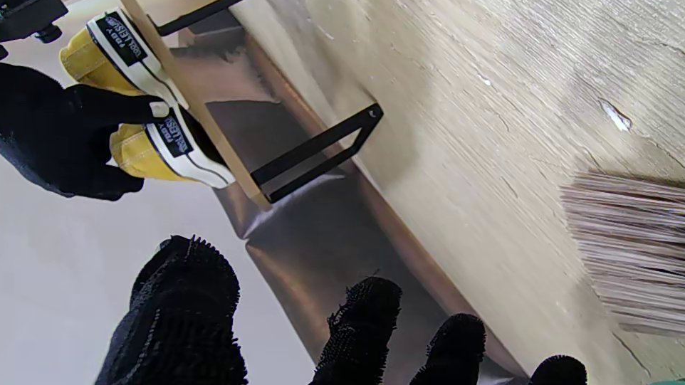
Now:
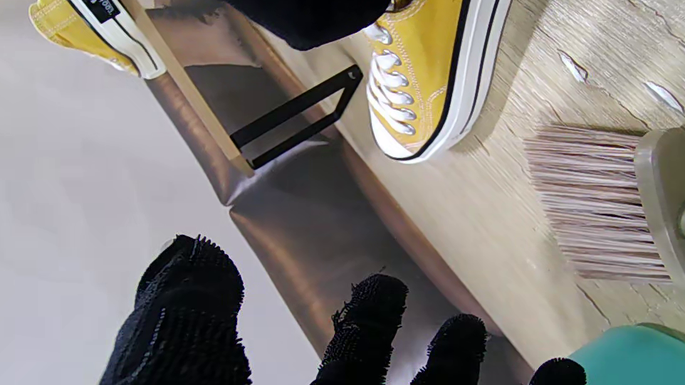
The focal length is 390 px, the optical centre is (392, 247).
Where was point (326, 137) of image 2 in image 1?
[343, 171]
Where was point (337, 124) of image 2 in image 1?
[354, 158]
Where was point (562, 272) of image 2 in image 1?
[596, 319]
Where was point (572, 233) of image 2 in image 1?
[614, 285]
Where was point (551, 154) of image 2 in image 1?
[591, 203]
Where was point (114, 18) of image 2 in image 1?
[141, 60]
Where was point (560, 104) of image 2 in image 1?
[600, 151]
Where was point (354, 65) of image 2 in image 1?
[374, 103]
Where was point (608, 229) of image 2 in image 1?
[658, 284]
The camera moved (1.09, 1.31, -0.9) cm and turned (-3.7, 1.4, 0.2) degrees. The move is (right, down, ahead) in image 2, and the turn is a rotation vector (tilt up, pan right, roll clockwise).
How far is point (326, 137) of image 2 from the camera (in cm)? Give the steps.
Match in image 1: (343, 171)
Lens distortion: small
Corrected for the turn = (343, 171) rotated by (3.7, -1.4, -0.2) degrees = (332, 144)
Disparity in y = 144 − 137 = 7 px, too small to triangulate
Estimated depth ≈ 59.9 cm
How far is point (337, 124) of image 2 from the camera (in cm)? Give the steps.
Match in image 1: (354, 158)
Lens distortion: small
Corrected for the turn = (354, 158) rotated by (3.7, -1.4, -0.2) degrees = (343, 131)
Disparity in y = 131 − 124 = 7 px, too small to triangulate
Estimated depth ≈ 59.1 cm
